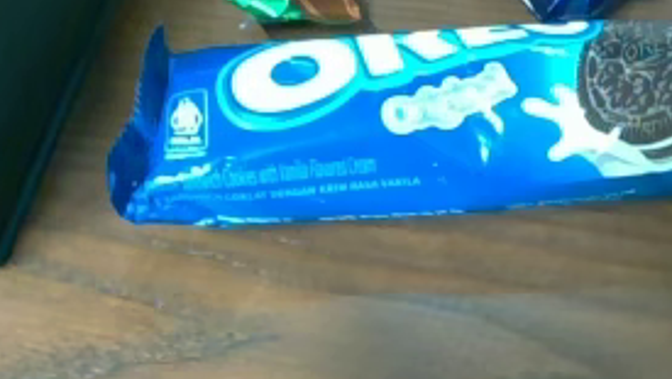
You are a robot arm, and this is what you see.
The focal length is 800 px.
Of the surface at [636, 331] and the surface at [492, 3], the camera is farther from the surface at [492, 3].
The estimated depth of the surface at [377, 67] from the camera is 18.8 cm.
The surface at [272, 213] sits 19.2 cm from the camera.
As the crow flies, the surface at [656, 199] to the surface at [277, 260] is 10.2 cm.
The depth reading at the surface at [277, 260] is 20.6 cm.
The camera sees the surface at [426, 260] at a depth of 20.3 cm.
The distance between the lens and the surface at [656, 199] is 20.7 cm.
